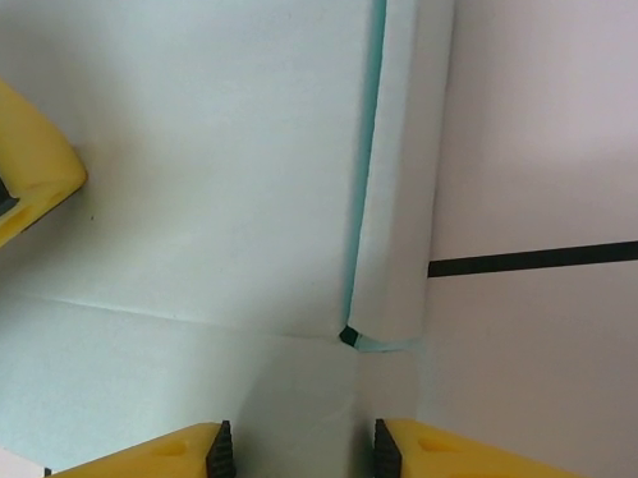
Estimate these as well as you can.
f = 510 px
(1) Distance, the surface at <593, 81> to the surface at <70, 436>?
Solution: About 0.146 meters
(2) What's the camera's distance to the surface at <258, 194>?
Solution: About 0.104 meters
(3) camera to the surface at <593, 81> distance pls
Solution: About 0.116 meters
(4) Please give distance of the surface at <258, 194> from the surface at <342, 3>.
Solution: About 0.042 meters
(5) What's the distance between the surface at <166, 229> and the surface at <563, 458>?
Solution: About 0.099 meters
(6) For this image, is the surface at <166, 229> less than 0.05 meters away from the camera?
Solution: No
(7) camera to the surface at <342, 3> distance pls
Solution: About 0.104 meters
